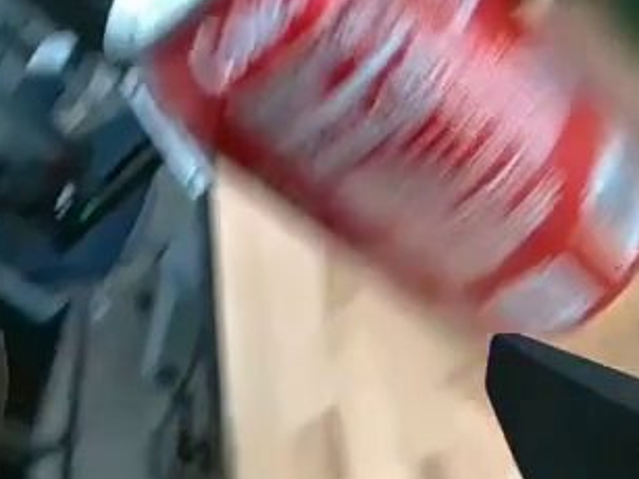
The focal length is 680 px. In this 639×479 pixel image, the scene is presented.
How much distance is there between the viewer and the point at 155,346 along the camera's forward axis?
209.8cm

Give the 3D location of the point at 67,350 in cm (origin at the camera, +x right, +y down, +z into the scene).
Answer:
(-98.4, 43.7, 250.3)

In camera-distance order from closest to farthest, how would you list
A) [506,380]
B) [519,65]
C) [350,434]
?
[506,380]
[519,65]
[350,434]

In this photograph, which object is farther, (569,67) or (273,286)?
(273,286)

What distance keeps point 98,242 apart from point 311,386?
1.563 m

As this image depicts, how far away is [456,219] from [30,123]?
1.973 meters

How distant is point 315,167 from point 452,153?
2.6cm

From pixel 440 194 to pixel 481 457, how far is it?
10.69 inches

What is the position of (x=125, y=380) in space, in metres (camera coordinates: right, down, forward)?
(-0.664, 0.482, 2.225)

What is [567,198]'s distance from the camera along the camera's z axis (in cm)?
14.9

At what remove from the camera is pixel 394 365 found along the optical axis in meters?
0.432

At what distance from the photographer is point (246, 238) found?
2.031 ft

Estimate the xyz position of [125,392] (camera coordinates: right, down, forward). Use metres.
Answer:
(-0.653, 0.517, 2.189)

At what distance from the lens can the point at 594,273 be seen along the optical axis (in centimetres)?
15.9

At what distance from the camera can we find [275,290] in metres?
0.555

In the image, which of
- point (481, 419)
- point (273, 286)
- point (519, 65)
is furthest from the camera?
point (273, 286)

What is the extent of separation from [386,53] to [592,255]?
70mm

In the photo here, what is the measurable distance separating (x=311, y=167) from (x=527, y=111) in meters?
0.044

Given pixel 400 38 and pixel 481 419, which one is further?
pixel 481 419

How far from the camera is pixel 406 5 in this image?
4.61 inches

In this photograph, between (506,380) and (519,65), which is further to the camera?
(519,65)

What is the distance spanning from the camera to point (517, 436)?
0.104 m

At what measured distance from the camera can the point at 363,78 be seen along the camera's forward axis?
0.389 ft
